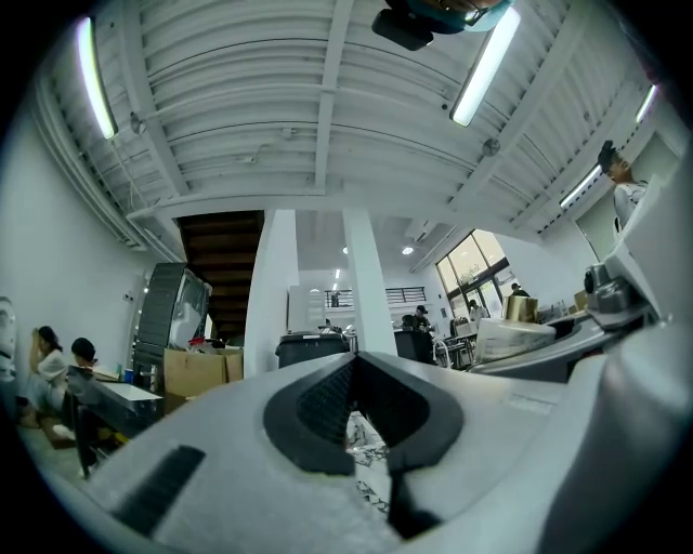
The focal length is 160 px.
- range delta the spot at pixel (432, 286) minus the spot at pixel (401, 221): 1.38 metres
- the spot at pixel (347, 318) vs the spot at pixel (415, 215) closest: The spot at pixel (415, 215)
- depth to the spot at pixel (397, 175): 1.71 metres
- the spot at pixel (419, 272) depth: 7.36 metres
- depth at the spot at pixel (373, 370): 0.09 metres
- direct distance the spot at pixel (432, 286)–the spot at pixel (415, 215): 5.73 metres
